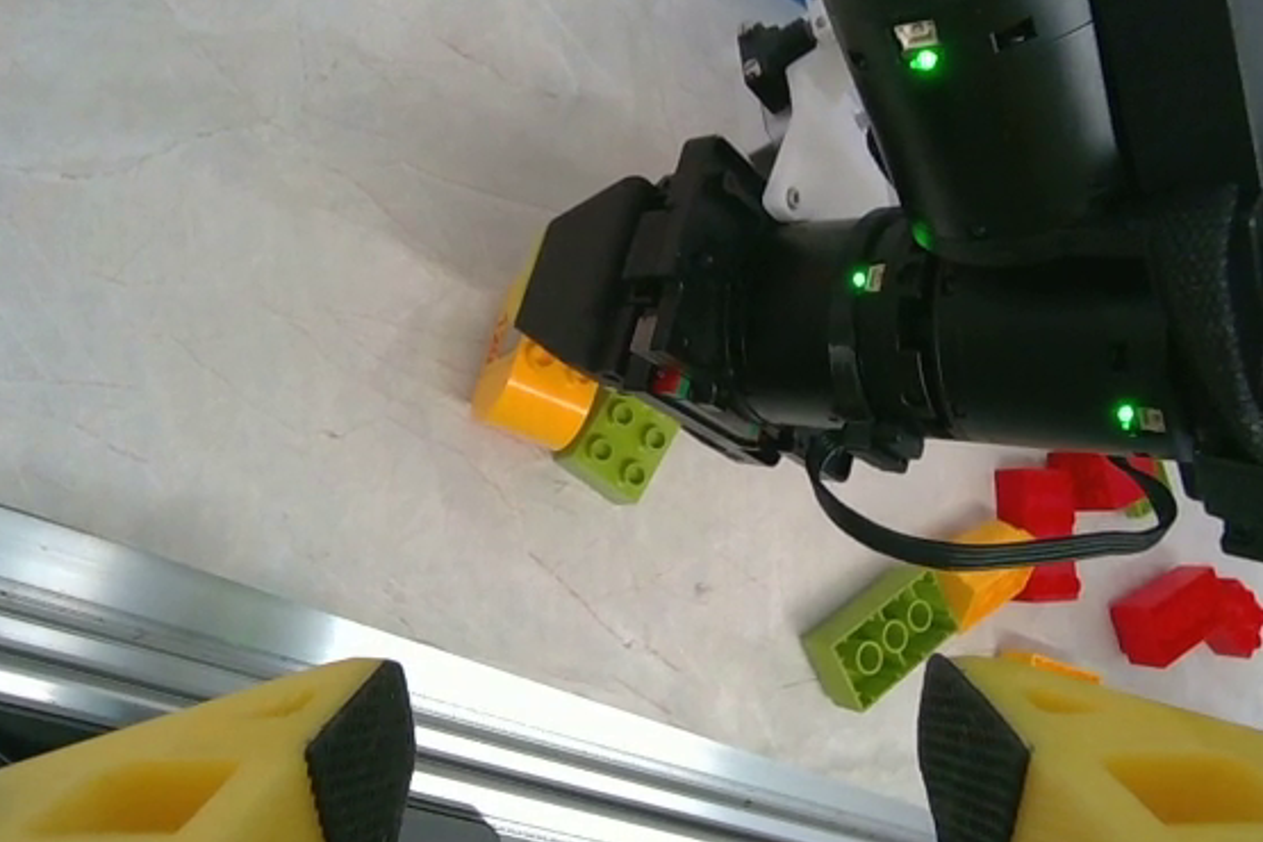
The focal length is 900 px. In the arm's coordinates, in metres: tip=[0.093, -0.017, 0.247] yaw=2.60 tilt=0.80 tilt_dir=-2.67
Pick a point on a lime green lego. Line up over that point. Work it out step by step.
Lime green lego: pixel (881, 636)
Going straight down, the gripper lands at: (327, 596)
Error right in the image: about 0.216 m
Error up in the image: about -0.022 m
Image right, in the arm's axes = (cos(yaw), sin(yaw)) = (cos(2.60), sin(2.60)) = (-0.857, 0.516)
Image up, in the arm's axes = (-sin(yaw), cos(yaw)) = (-0.516, -0.857)
Move = error right * image right + error up * image up = 0.216 * (-0.857, 0.516) + (-0.022) * (-0.516, -0.857) = (-0.174, 0.130) m
Target = tip + move = (0.093, -0.017) + (-0.174, 0.130) = (-0.081, 0.113) m
Distance to move = sqrt((-0.174)^2 + 0.130^2) = 0.217 m
Already lined up (within 0.02 m)? 0.217 >= 0.02, so no
